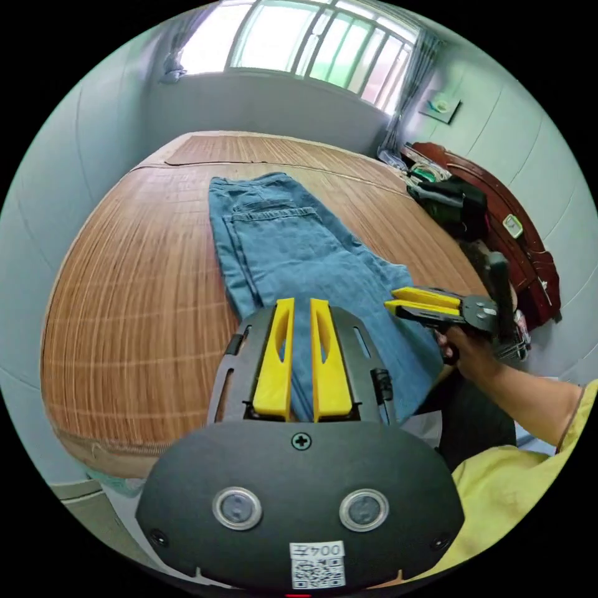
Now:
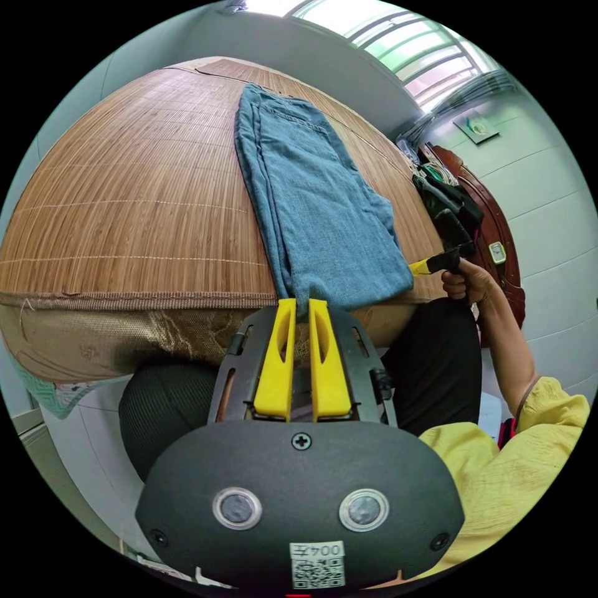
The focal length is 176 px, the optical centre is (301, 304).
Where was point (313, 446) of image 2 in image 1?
on the gripper
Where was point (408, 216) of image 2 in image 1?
[423, 251]
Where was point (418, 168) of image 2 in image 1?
[408, 174]
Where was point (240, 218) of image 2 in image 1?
hidden
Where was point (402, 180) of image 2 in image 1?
[398, 200]
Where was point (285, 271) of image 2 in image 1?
hidden
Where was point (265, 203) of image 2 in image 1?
hidden
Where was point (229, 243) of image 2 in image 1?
hidden
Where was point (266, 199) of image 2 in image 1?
hidden
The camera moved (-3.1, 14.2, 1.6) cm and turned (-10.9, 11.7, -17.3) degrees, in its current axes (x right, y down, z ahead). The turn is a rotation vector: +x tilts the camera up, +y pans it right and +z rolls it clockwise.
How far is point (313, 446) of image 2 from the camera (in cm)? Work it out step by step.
Same point in image 1: it moves with the camera, so can't triangulate
Depth by eye ≈ 4.4 cm
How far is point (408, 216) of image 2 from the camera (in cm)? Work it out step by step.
Same point in image 1: (423, 251)
Lens distortion: too large to triangulate
Depth by eye ≈ 47.0 cm
